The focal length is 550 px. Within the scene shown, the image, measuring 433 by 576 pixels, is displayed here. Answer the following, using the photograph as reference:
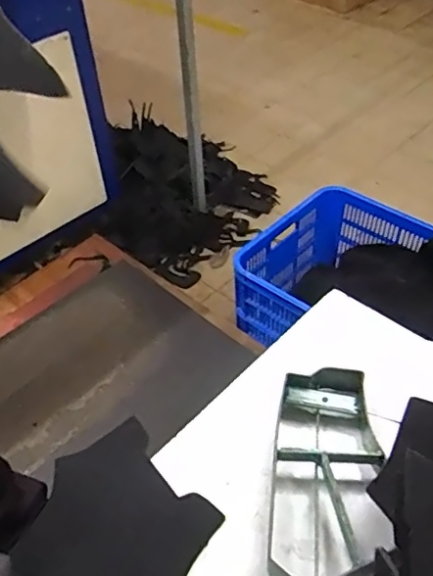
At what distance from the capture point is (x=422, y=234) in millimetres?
1288

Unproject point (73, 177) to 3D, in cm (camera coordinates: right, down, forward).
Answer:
(-40.0, -30.9, 154.5)

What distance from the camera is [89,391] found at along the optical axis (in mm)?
1201

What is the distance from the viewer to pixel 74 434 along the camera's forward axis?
112.5cm

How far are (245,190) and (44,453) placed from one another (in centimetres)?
118.0

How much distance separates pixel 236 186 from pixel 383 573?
1.77m

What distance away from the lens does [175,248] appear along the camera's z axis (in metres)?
1.72

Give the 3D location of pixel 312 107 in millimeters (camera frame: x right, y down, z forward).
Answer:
(422, -791, 2406)

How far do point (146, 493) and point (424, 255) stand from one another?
1079 mm

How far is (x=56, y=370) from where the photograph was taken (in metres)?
1.27

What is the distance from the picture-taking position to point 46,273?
1.56 meters

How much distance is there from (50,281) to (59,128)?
41.3cm

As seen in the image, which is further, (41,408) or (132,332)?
(132,332)

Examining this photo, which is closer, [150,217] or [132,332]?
[132,332]

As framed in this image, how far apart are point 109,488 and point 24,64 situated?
0.41 meters

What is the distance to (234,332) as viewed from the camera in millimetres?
1323

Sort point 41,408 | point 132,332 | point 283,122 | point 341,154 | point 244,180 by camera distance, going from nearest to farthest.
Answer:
point 41,408 < point 132,332 < point 244,180 < point 341,154 < point 283,122

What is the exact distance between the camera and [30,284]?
1531mm

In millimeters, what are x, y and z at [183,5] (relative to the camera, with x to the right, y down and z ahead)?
(-80, -693, 1351)

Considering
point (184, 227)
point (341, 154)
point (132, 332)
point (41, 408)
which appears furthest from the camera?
point (341, 154)

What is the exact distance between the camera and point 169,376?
1.20 meters

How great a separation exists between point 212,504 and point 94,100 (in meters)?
1.35

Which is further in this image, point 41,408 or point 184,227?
point 184,227
